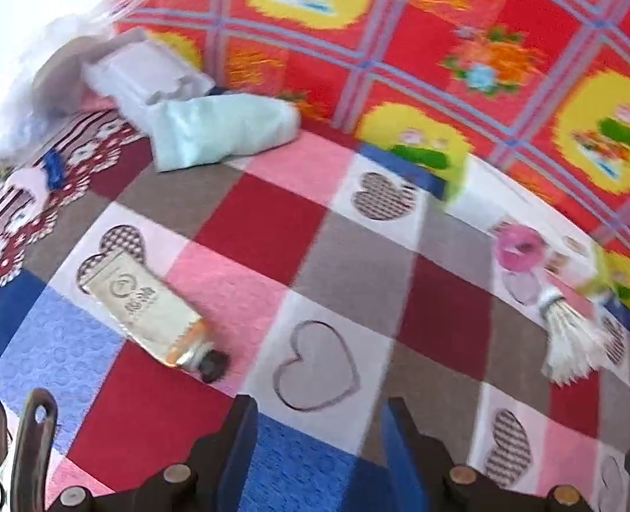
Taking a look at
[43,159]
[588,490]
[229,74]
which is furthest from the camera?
[229,74]

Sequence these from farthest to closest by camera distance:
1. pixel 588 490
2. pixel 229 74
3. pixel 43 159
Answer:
pixel 229 74, pixel 43 159, pixel 588 490

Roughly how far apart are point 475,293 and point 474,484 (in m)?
0.219

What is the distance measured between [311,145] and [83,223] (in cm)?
20.0

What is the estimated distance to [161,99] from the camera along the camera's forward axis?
0.270 m

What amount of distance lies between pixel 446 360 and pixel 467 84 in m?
0.226

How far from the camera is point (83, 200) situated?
0.754 ft

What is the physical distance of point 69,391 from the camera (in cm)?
15.6

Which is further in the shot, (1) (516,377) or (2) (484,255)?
(2) (484,255)

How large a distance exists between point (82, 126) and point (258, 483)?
1.099 ft

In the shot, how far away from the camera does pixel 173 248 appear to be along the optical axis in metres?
0.224

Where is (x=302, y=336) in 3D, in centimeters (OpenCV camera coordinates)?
(-0.8, 4.8, 20.9)

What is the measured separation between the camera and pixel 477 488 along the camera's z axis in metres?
0.062

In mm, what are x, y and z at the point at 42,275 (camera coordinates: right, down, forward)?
(-183, 5, 190)

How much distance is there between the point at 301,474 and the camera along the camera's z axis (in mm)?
163

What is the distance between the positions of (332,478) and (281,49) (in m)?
0.342

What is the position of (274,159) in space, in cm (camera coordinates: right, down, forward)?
(-3.4, -8.2, 29.3)

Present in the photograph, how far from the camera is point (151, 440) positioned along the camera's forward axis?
155mm

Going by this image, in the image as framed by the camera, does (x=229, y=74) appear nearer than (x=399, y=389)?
No

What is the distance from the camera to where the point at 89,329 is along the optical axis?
0.590 ft

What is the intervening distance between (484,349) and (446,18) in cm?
25.8

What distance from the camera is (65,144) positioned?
0.260 m
